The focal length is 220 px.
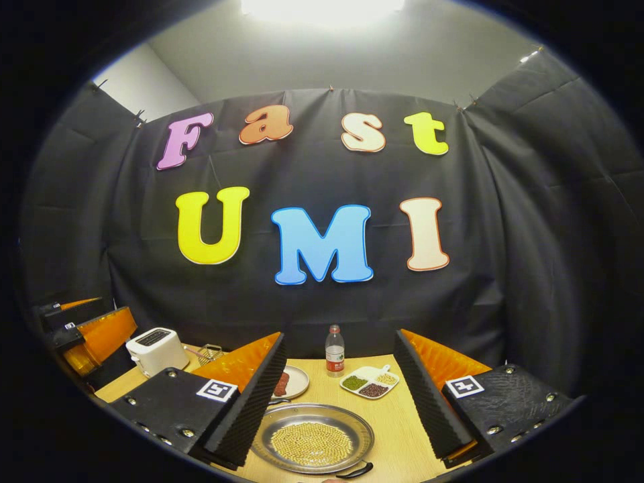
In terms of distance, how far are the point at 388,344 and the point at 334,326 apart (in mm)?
287

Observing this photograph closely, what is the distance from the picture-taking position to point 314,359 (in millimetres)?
716

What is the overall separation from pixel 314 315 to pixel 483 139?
1243mm

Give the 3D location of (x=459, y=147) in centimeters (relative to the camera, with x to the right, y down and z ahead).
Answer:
(63.7, -51.6, 77.2)

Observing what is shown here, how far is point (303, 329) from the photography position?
0.74 meters

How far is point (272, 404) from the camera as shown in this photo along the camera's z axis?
16.90 inches

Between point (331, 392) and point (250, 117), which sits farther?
point (250, 117)

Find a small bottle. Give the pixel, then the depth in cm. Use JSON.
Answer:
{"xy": [334, 350], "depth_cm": 59.6}

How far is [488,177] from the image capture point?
0.73 metres

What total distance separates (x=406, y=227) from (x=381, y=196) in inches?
6.38

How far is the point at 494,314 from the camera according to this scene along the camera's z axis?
0.63 meters

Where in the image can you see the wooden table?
[398, 436]

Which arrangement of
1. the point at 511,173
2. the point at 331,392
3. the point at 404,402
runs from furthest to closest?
the point at 511,173
the point at 331,392
the point at 404,402

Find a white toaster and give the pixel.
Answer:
[153, 349]

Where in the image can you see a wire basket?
[210, 352]

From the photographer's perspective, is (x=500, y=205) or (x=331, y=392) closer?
(x=331, y=392)

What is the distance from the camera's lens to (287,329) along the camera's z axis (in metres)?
0.74

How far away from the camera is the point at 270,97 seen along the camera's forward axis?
0.82 m

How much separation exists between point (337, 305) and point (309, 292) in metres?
0.12

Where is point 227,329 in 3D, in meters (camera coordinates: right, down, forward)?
(-0.389, 0.394, 0.741)

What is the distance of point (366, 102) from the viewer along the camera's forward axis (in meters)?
0.81

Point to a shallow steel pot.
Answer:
[312,443]
